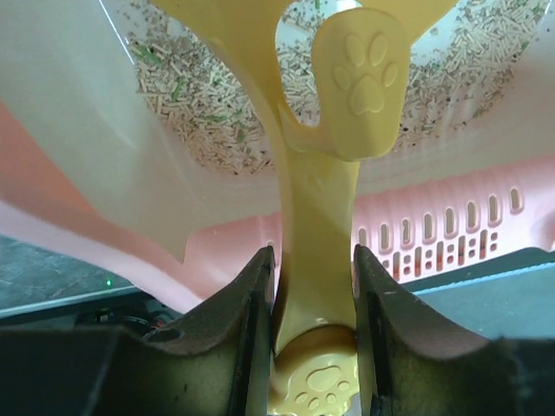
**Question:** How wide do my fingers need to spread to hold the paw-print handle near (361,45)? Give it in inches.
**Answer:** Close to 0.7 inches.

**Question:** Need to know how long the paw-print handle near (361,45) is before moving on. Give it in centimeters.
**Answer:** About 3.1 centimeters, I think.

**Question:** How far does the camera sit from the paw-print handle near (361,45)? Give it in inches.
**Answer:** Around 3.1 inches.

